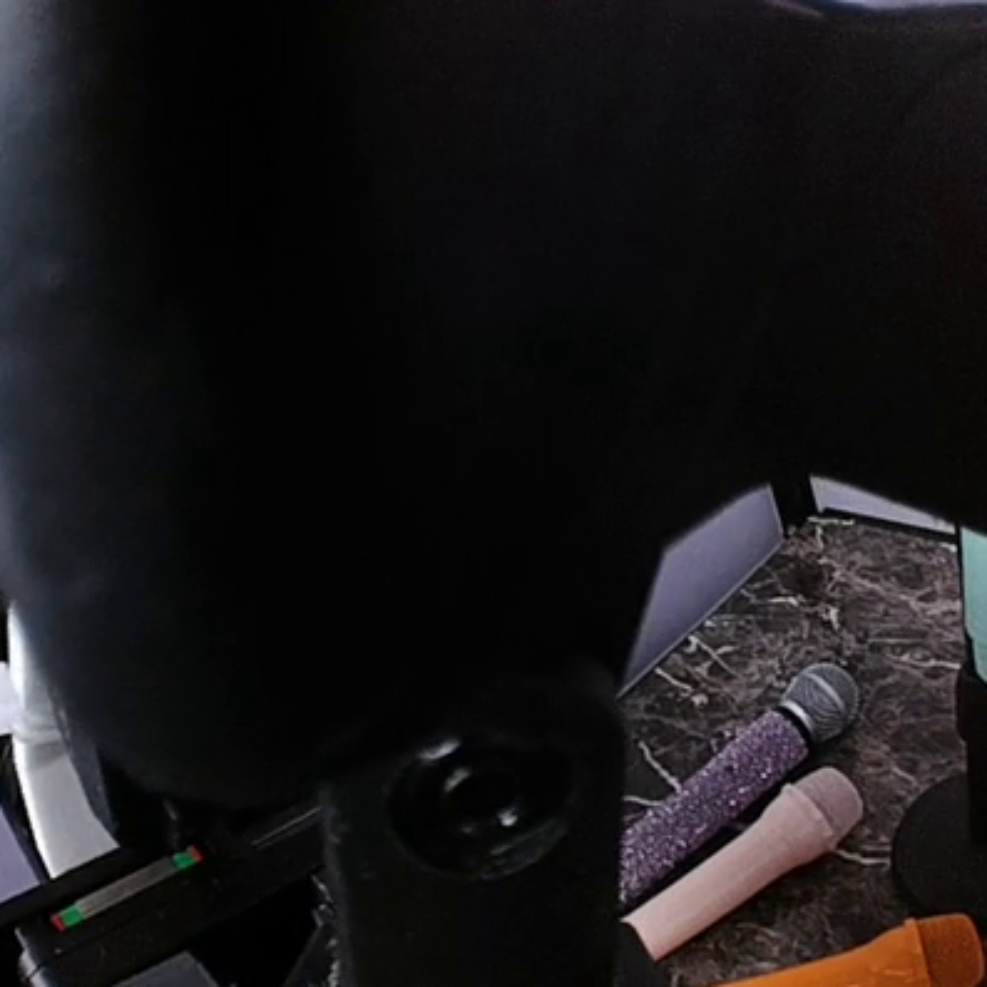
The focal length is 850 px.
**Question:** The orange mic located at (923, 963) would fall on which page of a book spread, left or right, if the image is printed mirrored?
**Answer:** left

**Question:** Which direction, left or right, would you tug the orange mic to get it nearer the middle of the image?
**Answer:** left

